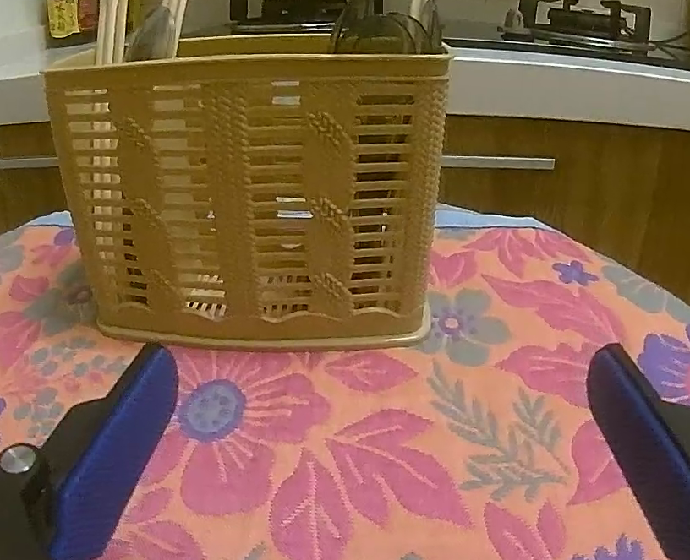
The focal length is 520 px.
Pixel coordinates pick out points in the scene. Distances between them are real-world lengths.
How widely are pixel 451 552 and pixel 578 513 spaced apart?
5.3 cm

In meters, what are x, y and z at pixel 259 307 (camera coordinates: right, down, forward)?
(-0.042, 0.014, 0.254)

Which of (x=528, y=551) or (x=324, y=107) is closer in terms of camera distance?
(x=528, y=551)

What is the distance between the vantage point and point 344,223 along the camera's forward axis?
23.0 centimetres

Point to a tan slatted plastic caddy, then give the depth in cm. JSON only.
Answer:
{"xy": [254, 187], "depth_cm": 21.9}

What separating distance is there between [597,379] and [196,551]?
0.493 ft

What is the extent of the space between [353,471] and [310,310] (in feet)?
0.282

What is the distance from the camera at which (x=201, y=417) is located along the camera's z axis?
225 millimetres

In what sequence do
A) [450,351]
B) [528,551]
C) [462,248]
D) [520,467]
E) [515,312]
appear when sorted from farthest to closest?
1. [462,248]
2. [515,312]
3. [450,351]
4. [520,467]
5. [528,551]

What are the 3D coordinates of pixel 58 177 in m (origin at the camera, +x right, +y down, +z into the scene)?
(-0.316, -0.102, 0.500)

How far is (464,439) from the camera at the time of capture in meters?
0.213

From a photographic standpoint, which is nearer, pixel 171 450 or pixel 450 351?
pixel 171 450

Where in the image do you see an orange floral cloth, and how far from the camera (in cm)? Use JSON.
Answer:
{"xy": [354, 474], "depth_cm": 20.1}

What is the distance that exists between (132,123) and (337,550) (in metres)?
0.189

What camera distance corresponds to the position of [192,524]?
17.8cm

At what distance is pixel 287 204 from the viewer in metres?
0.224

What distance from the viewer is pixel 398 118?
0.204m

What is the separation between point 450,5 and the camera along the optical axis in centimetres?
89.7

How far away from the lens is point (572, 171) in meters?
0.461
